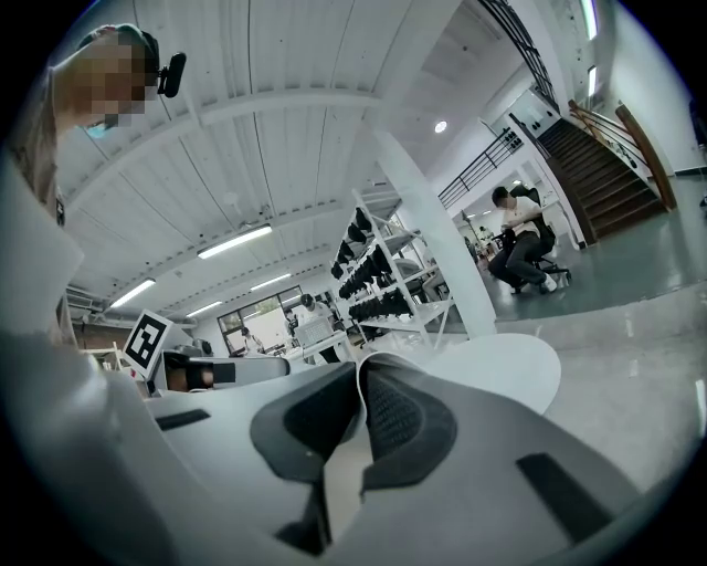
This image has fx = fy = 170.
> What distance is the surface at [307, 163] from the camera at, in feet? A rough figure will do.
6 feet.
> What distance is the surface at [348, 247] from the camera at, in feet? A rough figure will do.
7 feet.
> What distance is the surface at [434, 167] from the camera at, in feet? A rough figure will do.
21 feet.
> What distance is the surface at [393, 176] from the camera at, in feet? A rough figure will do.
5 feet.
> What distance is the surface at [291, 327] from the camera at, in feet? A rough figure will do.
12 feet.
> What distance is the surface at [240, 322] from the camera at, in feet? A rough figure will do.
13 feet.
